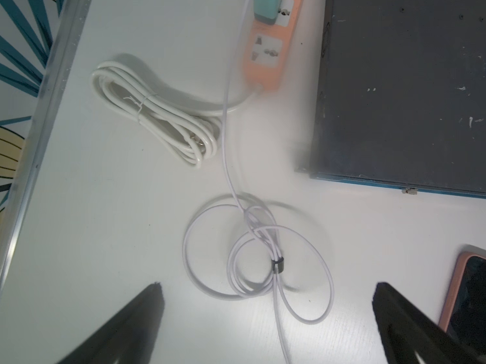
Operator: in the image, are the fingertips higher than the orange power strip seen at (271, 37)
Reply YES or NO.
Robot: NO
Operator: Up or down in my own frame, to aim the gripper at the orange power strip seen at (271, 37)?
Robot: up
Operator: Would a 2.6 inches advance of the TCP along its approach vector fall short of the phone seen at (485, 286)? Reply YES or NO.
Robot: YES
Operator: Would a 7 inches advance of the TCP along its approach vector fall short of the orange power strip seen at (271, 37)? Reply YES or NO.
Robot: YES
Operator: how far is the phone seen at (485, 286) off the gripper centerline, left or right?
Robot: right: 26.9 centimeters
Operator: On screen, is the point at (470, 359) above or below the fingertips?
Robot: below
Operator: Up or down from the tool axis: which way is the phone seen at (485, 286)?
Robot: down
